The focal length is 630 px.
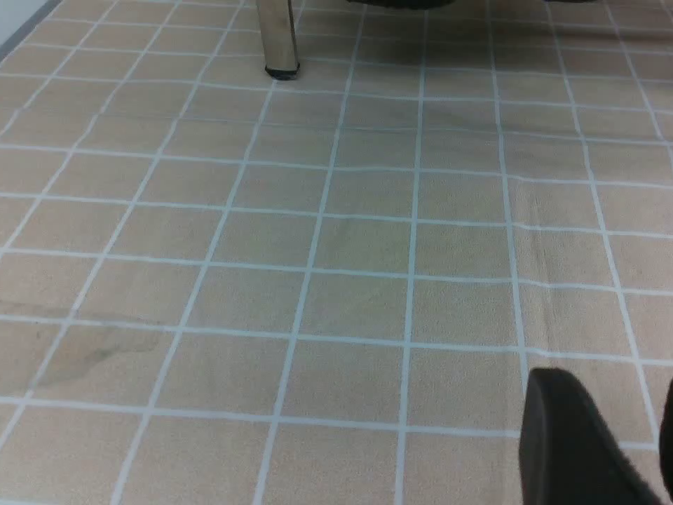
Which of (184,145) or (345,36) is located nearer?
(184,145)

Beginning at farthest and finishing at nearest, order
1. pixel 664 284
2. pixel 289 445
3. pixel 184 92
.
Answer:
1. pixel 184 92
2. pixel 664 284
3. pixel 289 445

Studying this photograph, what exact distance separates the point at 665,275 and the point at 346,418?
0.164 metres

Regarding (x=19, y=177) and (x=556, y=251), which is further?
(x=19, y=177)

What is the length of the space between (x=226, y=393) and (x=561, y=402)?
0.172 meters

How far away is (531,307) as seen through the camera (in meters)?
0.273

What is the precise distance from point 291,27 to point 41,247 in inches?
7.79

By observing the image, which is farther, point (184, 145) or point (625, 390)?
point (184, 145)

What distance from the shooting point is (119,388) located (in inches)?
9.90

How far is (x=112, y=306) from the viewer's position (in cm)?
28.2

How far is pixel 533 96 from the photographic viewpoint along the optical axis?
15.58 inches

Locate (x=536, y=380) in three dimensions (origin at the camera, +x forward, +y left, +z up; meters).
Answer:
(0.108, -0.035, -0.022)

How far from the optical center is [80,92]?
412 millimetres

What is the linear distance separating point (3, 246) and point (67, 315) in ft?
0.201

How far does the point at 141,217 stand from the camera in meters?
0.323

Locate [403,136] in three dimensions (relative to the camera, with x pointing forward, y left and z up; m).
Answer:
(0.368, -0.039, 0.068)

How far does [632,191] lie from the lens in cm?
32.8

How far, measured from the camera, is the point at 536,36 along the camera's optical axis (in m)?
0.454

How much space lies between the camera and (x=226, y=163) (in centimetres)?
35.4

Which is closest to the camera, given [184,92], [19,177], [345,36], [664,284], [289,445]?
[289,445]

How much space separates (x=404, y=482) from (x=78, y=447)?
118 mm

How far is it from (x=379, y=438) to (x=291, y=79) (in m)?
0.263

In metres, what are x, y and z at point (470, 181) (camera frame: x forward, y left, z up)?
(0.337, -0.072, 0.038)
